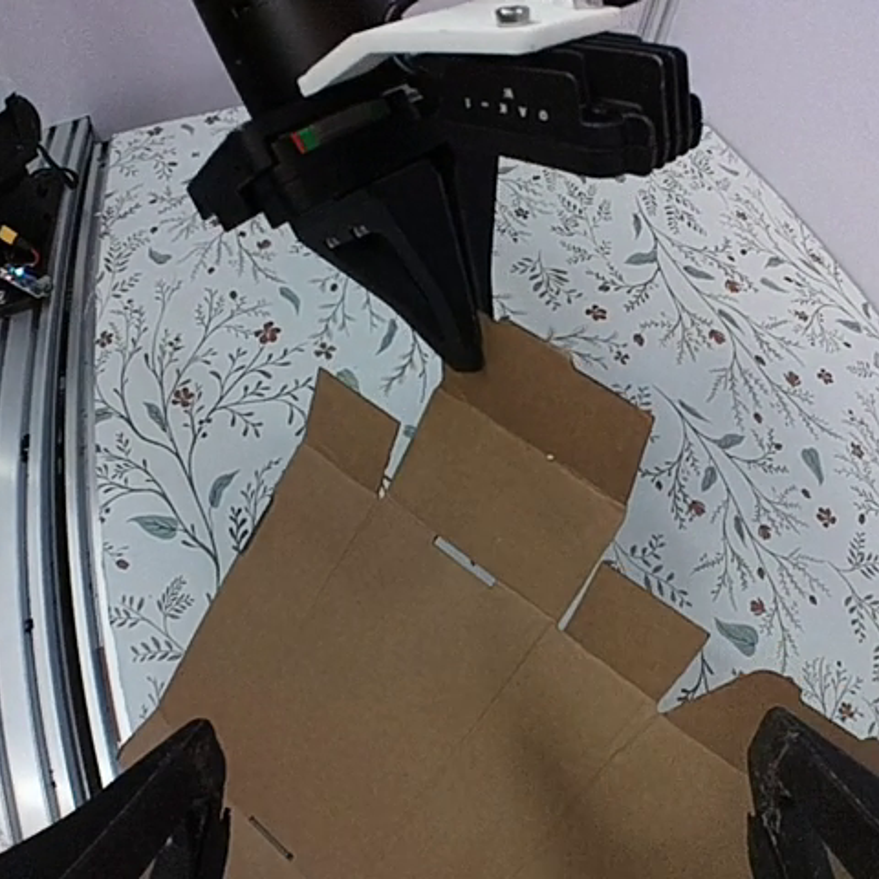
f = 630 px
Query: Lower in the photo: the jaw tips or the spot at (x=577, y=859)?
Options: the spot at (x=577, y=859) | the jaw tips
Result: the spot at (x=577, y=859)
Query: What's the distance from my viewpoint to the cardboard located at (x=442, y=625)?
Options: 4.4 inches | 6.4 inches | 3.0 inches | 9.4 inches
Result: 9.4 inches
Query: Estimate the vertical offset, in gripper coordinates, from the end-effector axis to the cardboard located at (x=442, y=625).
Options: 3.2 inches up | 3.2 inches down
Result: 3.2 inches down
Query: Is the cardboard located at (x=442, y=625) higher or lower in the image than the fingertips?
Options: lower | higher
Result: higher
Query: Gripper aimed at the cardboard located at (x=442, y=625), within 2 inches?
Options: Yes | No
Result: No
